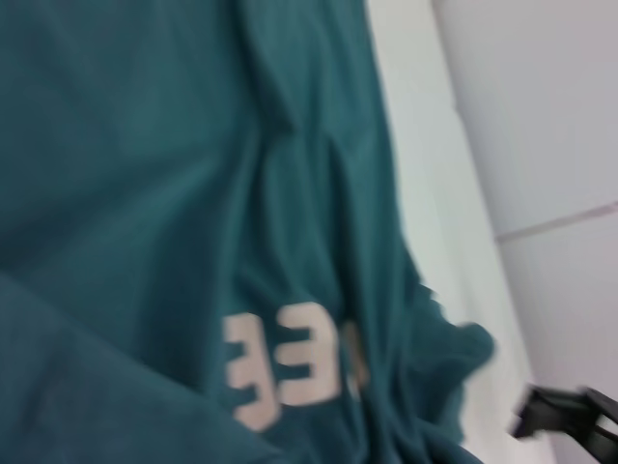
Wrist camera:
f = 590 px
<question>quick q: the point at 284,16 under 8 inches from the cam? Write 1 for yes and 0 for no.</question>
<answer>0</answer>
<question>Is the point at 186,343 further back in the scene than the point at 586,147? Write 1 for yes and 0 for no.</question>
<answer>0</answer>
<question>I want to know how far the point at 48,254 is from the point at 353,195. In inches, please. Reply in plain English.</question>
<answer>The distance is about 9.7 inches.</answer>
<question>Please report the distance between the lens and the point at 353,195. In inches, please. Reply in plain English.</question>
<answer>I'd estimate 16.3 inches.</answer>
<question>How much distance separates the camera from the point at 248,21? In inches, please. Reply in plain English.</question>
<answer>It's roughly 13.9 inches from the lens.</answer>
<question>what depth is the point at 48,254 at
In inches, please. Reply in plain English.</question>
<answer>It's about 8.0 inches away.</answer>
